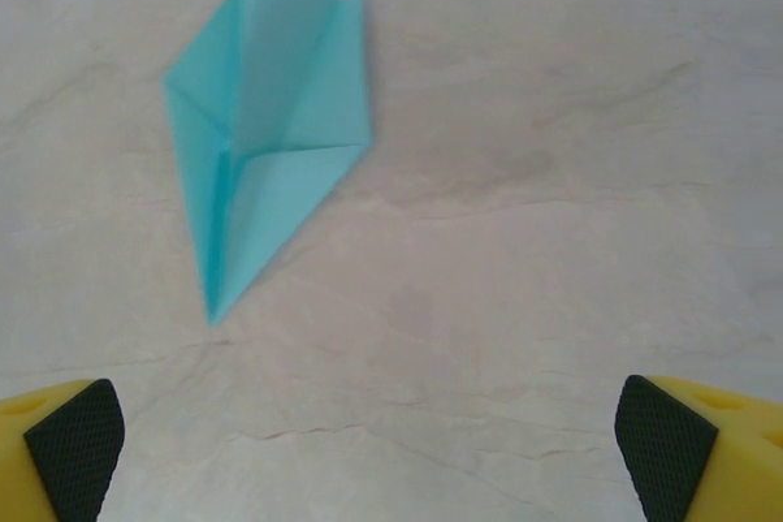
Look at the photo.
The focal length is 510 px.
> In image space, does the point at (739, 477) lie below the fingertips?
yes
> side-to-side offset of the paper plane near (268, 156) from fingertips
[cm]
left by 5.3
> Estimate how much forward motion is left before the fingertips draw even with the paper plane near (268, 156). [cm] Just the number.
19.5
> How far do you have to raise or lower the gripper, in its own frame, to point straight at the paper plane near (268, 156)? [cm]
down by 2.4
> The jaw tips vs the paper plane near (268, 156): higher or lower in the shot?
lower
